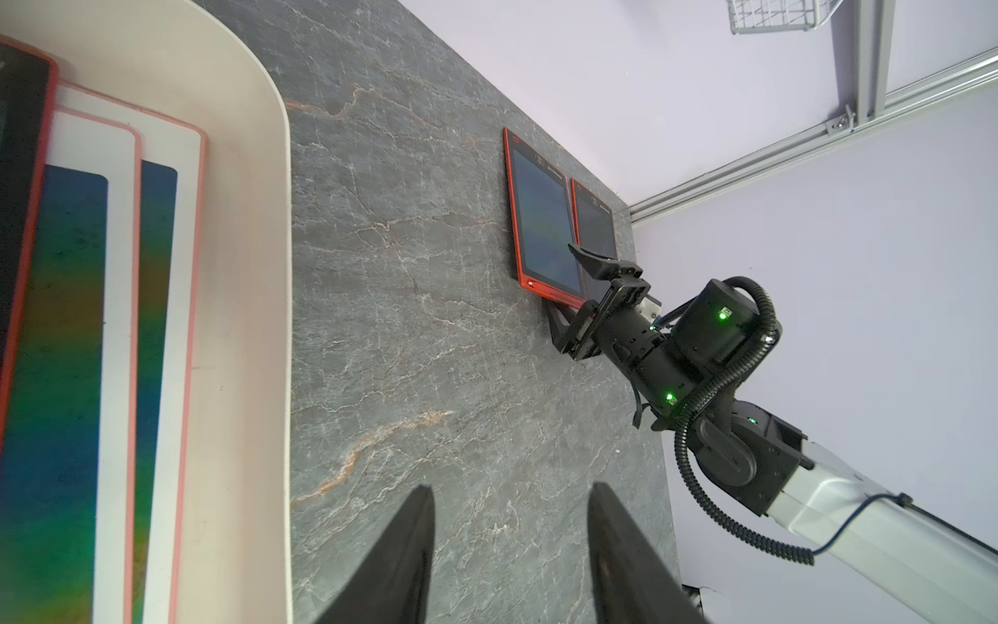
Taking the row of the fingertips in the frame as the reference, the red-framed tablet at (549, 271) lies above it.
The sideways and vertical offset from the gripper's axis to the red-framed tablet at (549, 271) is 6 centimetres right and 9 centimetres down.
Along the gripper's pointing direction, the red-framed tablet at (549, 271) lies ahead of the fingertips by 39 centimetres.
